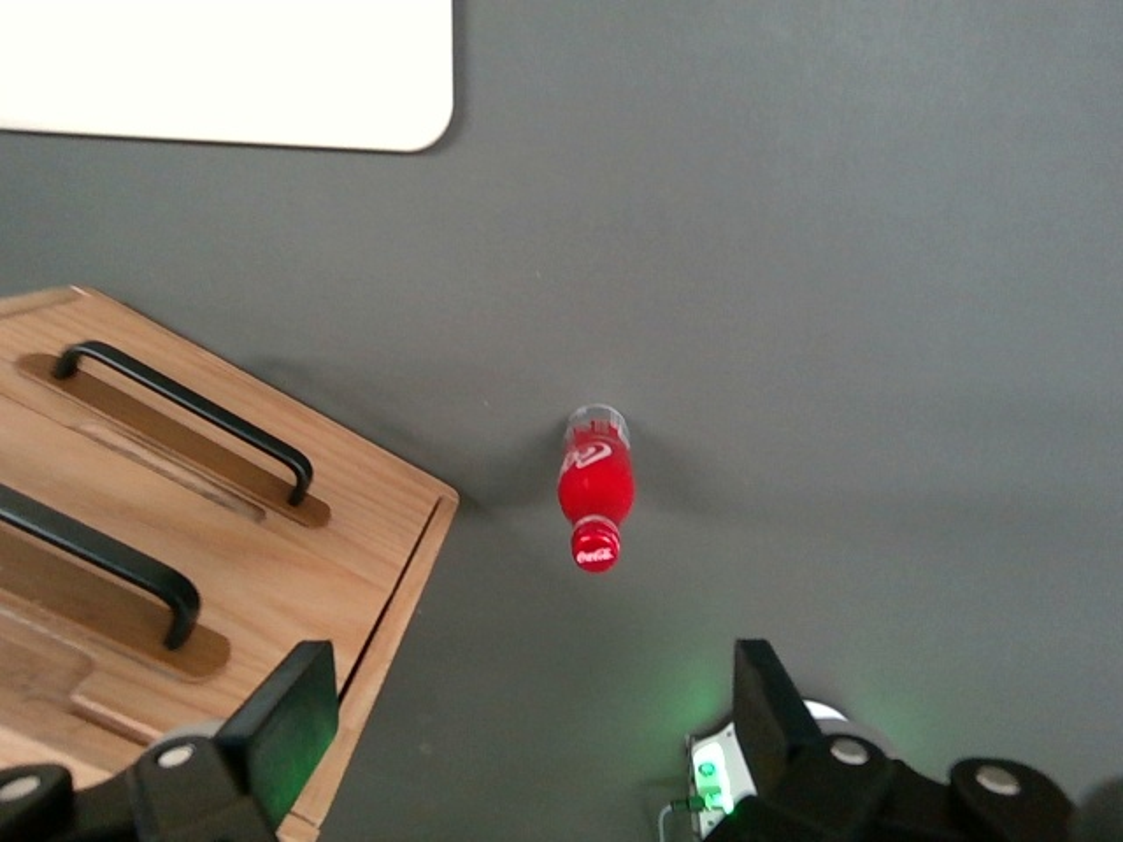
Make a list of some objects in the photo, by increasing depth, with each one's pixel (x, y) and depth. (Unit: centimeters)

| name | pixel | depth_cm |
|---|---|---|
| wooden drawer cabinet | [90, 677] | 27.3 |
| red Coca-Cola bottle | [595, 481] | 43.9 |
| white board | [348, 74] | 46.1 |

